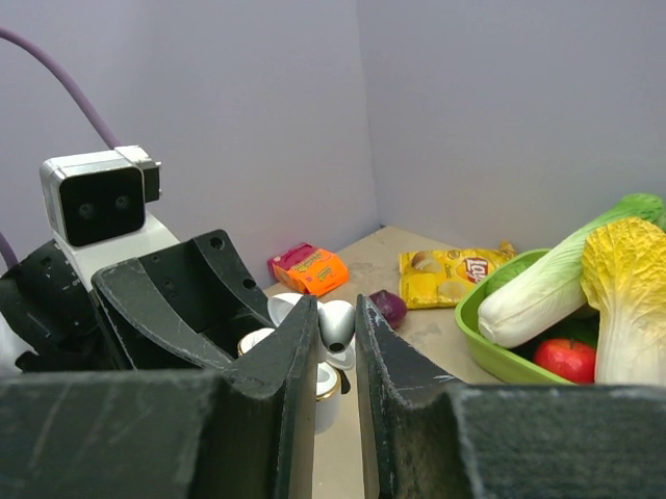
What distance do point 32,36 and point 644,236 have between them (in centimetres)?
81.5

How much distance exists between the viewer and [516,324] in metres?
0.490

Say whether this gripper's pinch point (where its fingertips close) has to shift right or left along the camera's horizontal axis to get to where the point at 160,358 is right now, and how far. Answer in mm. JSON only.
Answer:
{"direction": "left", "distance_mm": 83}

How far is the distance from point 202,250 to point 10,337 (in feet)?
0.572

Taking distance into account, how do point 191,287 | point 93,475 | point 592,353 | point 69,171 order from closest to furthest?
1. point 93,475
2. point 69,171
3. point 191,287
4. point 592,353

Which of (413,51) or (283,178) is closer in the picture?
(413,51)

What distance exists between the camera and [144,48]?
0.648 m

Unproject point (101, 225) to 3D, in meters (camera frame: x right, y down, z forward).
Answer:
(-0.125, -0.016, 0.211)

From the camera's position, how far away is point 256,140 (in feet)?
2.664

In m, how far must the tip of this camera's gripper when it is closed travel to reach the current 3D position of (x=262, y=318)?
0.067

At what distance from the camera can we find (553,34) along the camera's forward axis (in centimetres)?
58.8

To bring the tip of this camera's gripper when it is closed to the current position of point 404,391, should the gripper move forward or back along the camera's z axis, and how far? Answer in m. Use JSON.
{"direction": "back", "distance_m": 0.110}

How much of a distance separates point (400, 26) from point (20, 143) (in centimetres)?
67.7

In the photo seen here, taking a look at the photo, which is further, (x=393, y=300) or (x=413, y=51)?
(x=413, y=51)

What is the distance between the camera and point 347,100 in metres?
0.915

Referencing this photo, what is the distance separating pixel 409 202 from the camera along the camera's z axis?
38.06 inches

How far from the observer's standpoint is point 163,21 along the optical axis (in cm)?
65.4

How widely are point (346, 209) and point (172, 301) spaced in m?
0.808

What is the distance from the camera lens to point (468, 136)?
76.9cm

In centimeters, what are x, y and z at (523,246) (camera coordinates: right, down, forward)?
(34.6, -1.7, 77.3)

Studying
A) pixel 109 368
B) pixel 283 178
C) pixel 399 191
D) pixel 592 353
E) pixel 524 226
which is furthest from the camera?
pixel 399 191

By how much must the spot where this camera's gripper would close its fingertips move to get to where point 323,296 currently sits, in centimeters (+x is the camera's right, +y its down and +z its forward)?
(-3.4, 6.3, 66.3)

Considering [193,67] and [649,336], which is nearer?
[649,336]

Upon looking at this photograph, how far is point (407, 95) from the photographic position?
844mm

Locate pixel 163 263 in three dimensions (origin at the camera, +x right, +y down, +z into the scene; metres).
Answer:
(-0.095, 0.004, 0.219)

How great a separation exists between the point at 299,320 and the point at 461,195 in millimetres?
783

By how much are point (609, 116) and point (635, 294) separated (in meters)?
0.292
